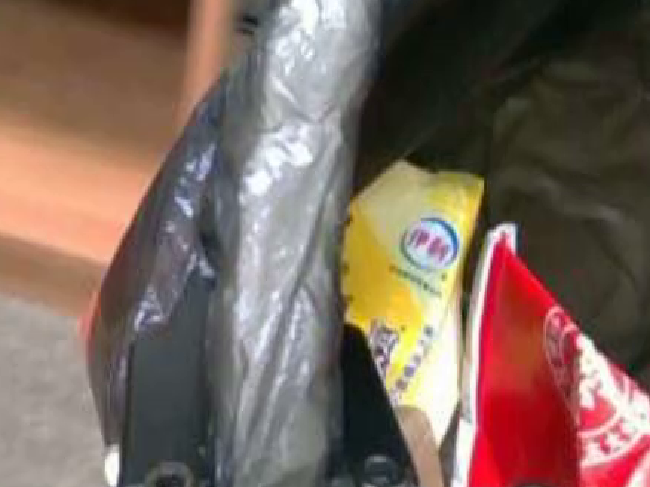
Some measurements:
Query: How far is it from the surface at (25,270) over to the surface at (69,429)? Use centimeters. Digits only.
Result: 8.2
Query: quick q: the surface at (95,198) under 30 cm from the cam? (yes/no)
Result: no
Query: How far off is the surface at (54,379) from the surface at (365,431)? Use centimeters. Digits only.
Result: 36.7
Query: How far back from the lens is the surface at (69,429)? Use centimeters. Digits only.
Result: 42.0
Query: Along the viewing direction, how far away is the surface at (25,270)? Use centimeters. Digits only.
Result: 43.7
